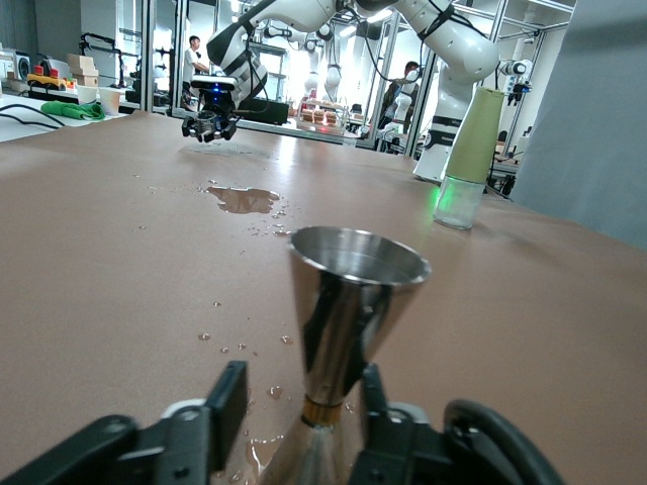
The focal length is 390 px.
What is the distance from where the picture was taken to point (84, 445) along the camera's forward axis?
0.10 meters

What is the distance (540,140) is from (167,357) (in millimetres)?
2062

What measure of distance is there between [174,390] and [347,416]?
0.10 meters

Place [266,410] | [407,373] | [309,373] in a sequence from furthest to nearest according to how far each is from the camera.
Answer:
[407,373] → [266,410] → [309,373]

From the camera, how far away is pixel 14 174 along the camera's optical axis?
0.53m

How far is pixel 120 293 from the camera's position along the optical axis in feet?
0.98

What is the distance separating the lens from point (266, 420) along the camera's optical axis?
0.682 feet

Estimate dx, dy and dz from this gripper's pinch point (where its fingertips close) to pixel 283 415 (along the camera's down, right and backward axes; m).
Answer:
(0.030, -0.013, -0.049)

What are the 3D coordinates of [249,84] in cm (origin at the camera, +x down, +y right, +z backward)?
(-42.2, -20.1, -101.2)

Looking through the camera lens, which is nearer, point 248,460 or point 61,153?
point 248,460

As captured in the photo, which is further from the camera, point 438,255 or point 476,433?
point 438,255

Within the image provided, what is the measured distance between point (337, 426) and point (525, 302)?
347mm

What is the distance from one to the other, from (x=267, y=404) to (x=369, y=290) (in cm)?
13.7

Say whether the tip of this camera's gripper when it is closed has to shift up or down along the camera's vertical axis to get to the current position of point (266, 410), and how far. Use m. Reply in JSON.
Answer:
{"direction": "down", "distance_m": 0.028}

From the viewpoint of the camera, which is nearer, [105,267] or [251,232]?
[105,267]

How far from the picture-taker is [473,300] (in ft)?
1.34

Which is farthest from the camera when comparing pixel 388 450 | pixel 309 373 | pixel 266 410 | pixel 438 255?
pixel 438 255

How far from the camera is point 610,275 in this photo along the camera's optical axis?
0.58 meters

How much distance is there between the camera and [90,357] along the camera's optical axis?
22.9 cm

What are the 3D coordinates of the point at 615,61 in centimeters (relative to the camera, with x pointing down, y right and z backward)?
(-73.3, 113.8, -153.3)

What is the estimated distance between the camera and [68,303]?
274 millimetres

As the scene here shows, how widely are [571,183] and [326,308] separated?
6.211ft

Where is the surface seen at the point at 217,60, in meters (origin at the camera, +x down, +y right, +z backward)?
(-0.470, -0.274, -0.980)

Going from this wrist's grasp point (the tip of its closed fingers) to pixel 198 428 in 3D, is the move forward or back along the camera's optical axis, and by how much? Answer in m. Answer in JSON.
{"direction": "back", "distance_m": 0.052}

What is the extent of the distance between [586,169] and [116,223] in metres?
1.78

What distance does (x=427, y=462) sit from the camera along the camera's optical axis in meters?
0.10

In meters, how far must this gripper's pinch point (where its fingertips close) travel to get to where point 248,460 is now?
0.05
